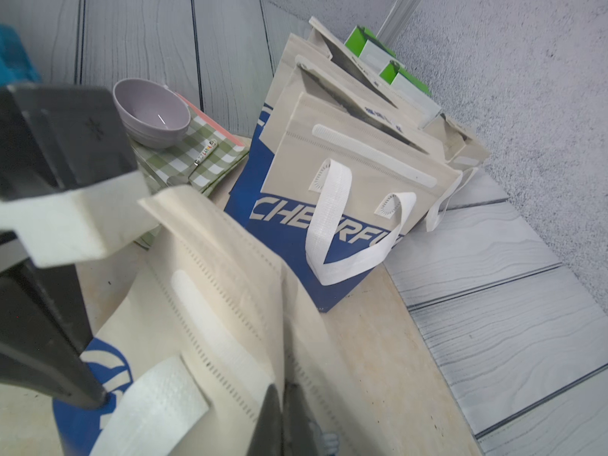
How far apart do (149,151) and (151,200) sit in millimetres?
396

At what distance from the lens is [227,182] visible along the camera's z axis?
0.466 m

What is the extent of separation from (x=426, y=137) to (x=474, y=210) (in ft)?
0.872

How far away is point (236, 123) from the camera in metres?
0.608

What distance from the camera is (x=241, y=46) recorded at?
1.684 feet

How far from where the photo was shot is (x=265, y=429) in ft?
0.218

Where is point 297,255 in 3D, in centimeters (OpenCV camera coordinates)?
(-0.8, 3.0, 29.6)

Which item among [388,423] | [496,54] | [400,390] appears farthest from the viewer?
[496,54]

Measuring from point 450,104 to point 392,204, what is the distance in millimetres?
372

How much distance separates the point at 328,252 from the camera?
0.299 metres

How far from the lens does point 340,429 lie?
0.083 metres

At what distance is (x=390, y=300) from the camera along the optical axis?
20.48 inches

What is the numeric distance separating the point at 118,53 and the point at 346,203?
48.3 cm

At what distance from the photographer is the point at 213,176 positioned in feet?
1.460

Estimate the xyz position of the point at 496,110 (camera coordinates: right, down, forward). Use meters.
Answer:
(0.326, -0.186, 0.476)

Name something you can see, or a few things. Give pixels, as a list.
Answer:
- cream panel (239, 315)

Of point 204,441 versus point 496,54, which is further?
point 496,54

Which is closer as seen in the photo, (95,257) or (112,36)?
(95,257)
